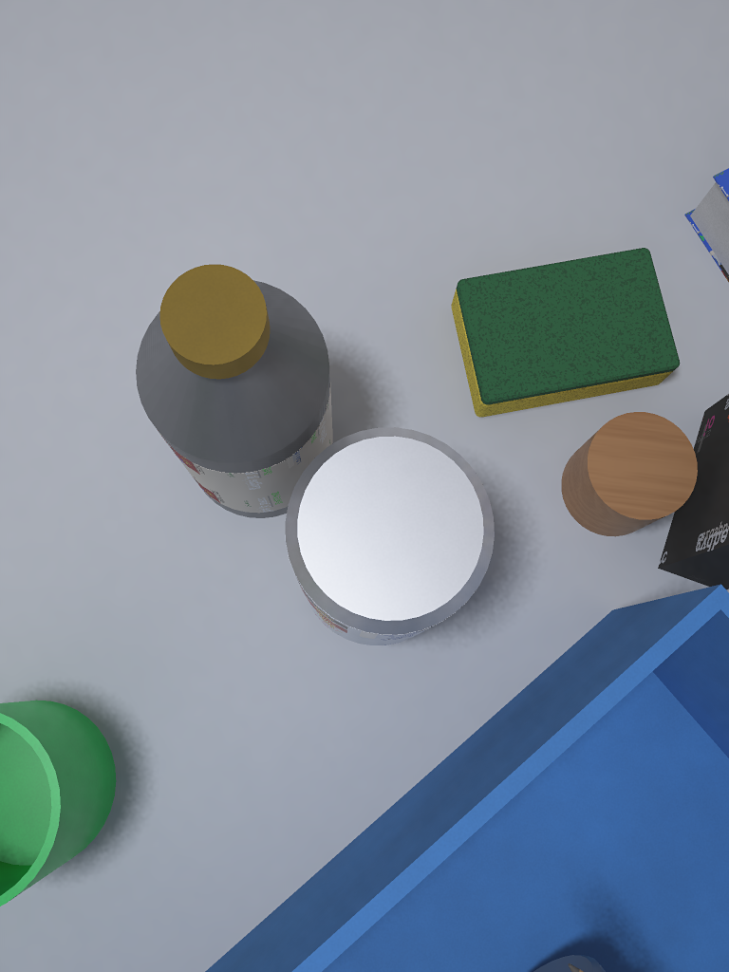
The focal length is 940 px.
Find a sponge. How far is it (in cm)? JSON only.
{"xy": [563, 331], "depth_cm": 40.7}
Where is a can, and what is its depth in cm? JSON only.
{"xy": [388, 534], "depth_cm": 29.2}
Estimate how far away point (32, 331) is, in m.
0.43
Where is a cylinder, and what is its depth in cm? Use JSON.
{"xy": [629, 475], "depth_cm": 37.6}
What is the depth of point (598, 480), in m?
0.38
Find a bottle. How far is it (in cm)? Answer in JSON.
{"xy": [237, 386], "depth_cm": 28.3}
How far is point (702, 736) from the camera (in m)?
0.40
